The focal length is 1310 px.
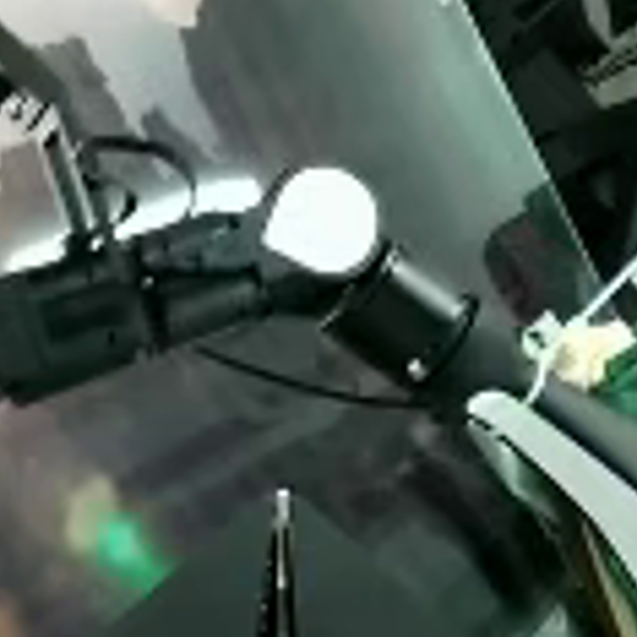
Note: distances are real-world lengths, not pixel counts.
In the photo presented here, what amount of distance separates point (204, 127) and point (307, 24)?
0.199 m

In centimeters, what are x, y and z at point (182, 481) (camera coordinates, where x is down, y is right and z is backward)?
(9.1, -7.6, -72.7)

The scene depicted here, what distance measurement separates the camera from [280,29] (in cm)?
98.3

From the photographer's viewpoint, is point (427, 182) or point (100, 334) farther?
point (427, 182)

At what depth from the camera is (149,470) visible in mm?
709

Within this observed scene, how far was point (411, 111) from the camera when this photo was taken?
1099 millimetres

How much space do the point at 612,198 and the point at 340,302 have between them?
4.686ft

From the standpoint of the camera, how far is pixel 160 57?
85.1 cm

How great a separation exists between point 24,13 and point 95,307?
30.5 cm

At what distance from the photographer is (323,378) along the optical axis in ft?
2.854

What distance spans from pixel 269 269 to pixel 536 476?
0.504 m

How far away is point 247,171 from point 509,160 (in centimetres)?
40.7

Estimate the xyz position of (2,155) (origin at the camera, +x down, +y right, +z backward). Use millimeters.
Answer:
(-89, -171, -705)

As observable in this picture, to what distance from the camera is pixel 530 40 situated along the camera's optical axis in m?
1.926

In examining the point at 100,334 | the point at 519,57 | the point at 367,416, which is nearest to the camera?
the point at 100,334

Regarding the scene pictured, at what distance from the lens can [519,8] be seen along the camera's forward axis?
2.026 m

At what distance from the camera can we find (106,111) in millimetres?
789

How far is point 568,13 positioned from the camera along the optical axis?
183.9 cm

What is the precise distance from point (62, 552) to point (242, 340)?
0.718 feet

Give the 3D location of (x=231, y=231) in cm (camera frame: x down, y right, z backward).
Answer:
(-3.6, -3.7, -54.8)

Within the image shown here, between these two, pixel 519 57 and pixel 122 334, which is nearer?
pixel 122 334

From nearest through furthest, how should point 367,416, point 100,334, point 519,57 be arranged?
point 100,334 < point 367,416 < point 519,57
